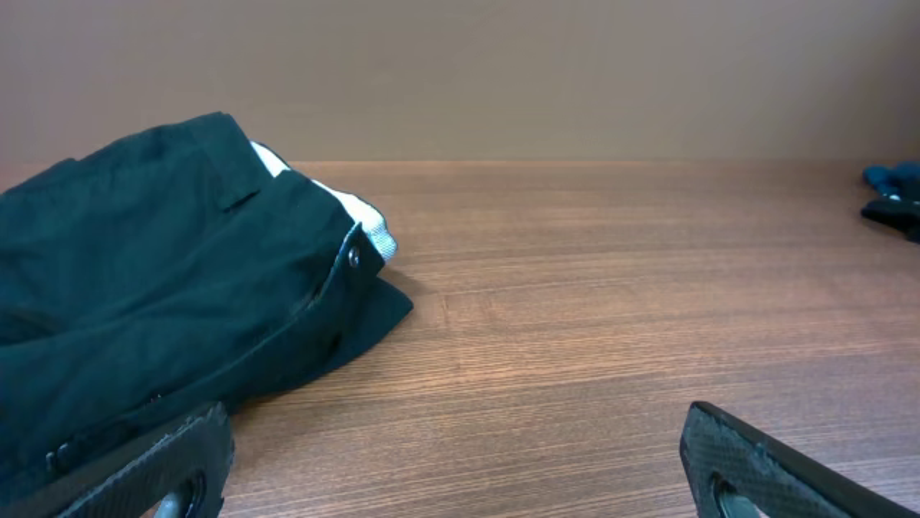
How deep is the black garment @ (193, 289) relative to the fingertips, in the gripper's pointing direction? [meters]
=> Something like 0.156 meters.
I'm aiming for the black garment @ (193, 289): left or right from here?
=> The black garment @ (193, 289)? left.
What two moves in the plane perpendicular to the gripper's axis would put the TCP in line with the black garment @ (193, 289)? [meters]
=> It's 0.150 meters left and 0.058 meters down in the gripper's frame.
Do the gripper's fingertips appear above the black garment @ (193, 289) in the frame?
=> No.
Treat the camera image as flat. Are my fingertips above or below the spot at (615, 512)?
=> The fingertips appear above the spot at (615, 512) in the camera image.
